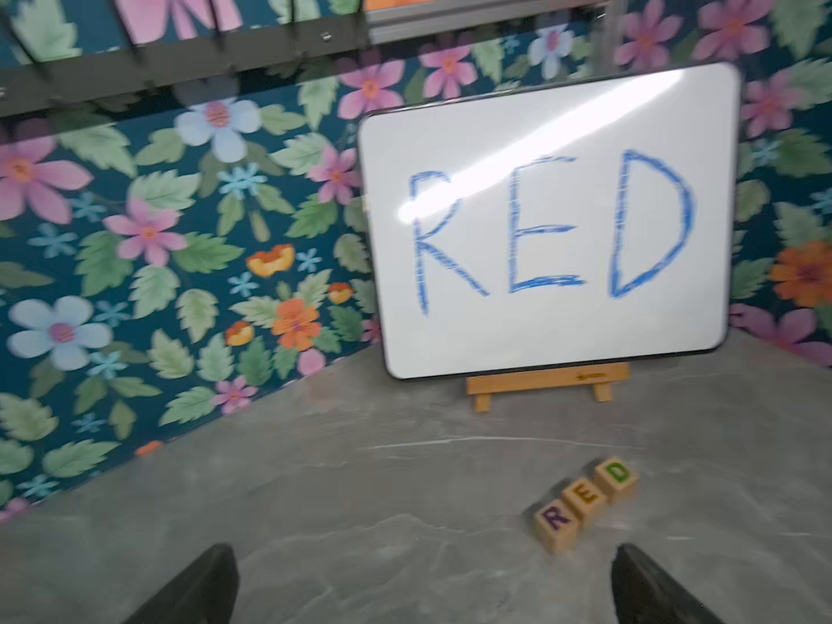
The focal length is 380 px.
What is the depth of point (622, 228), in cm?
45.8
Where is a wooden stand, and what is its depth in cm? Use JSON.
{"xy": [606, 373], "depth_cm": 46.7}
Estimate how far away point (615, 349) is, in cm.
49.3
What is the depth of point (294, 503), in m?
0.436
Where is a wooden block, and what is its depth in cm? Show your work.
Position in the image: (556, 521)
Edge pixels: (541, 540), (573, 514)
Apparent size = sqrt((573 - 541)^2 + (540 - 514)^2) = 41 px
True size: about 3.8 cm
Distance from the camera = focal length * true size / apparent size = 380 * 3.8 / 41 = 35.2 cm
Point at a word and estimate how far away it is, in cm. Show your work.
Position in the image: (422, 247)
Edge pixels: (614, 223), (690, 230)
Apparent size = sqrt((690 - 614)^2 + (230 - 223)^2) = 76 px
True size: about 9.0 cm
Distance from the camera = focal length * true size / apparent size = 380 * 9.0 / 76 = 45.0 cm
